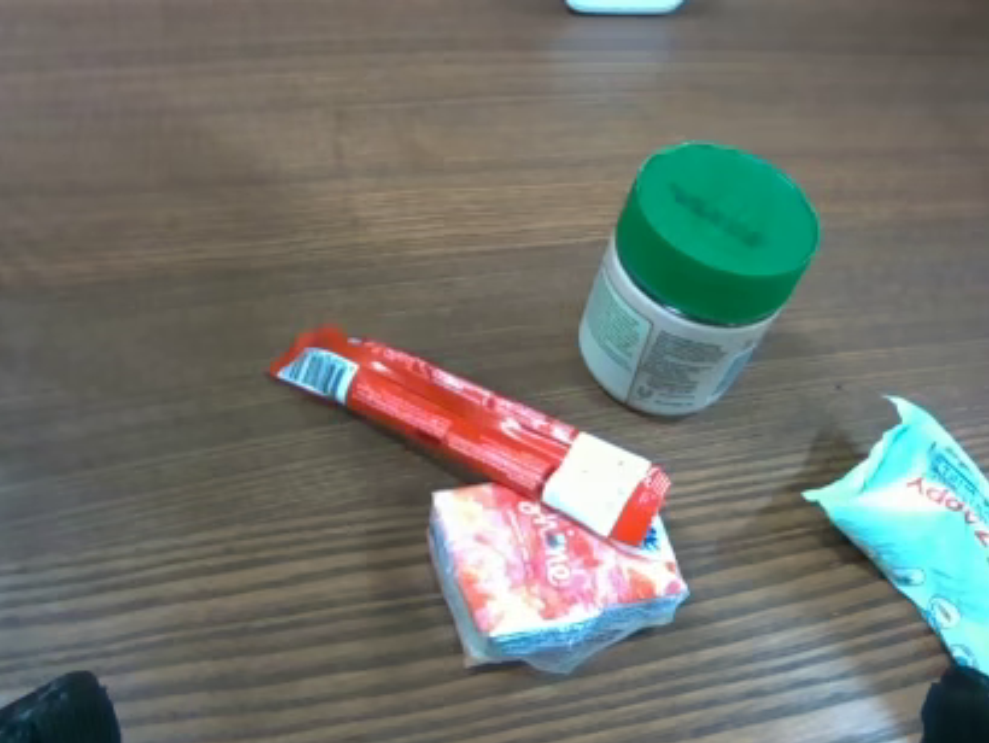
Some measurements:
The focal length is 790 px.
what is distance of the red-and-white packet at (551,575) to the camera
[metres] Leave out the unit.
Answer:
0.240
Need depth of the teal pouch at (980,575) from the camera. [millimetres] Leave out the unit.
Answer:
270
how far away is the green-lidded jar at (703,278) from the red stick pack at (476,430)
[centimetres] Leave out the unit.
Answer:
8.9
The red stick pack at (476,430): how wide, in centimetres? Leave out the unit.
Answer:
2.6
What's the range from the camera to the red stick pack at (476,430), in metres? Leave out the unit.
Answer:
0.262
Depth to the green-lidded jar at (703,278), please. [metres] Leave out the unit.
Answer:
0.251
